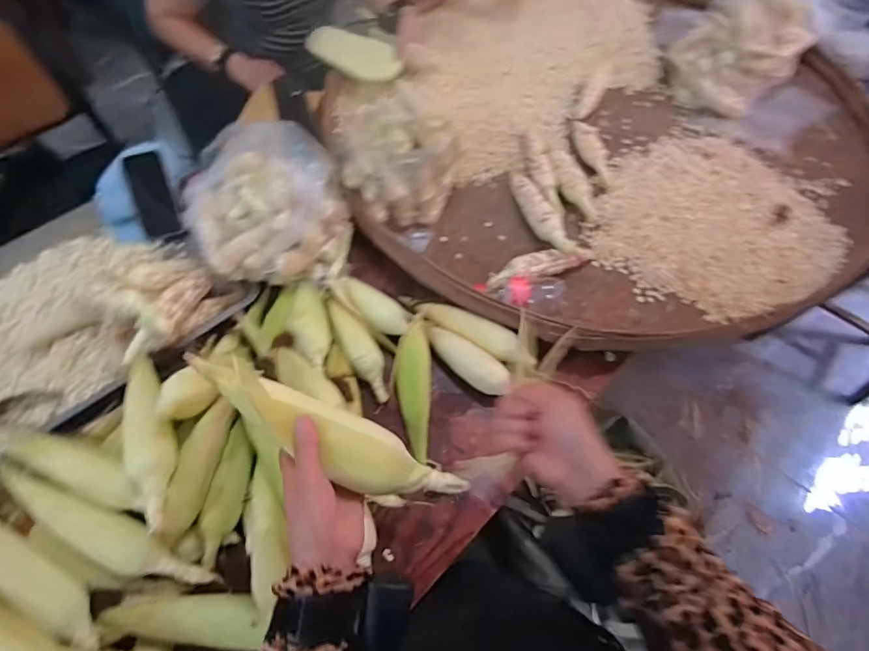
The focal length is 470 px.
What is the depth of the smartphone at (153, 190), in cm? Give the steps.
Edges: (137, 153), (168, 241)
True size across the line of sight ≈ 17.9 cm
Size in the image = √((168 − 137)² + (241 − 153)²) = 93 px
Depth = focal length × true size / size in the image = 470 × 17.9 / 93 = 90.5 cm
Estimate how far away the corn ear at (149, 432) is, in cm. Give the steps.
Edges: (144, 353), (155, 533)
True size across the line of sight ≈ 24.1 cm
Size in the image = √((155 − 144)² + (533 − 353)²) = 180 px
Depth = focal length × true size / size in the image = 470 × 24.1 / 180 = 62.9 cm
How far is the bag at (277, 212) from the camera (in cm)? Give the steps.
Edges: (183, 212), (349, 212)
True size across the line of sight ≈ 28.8 cm
Size in the image = 349 − 183 = 166 px
Depth = focal length × true size / size in the image = 470 × 28.8 / 166 = 81.5 cm
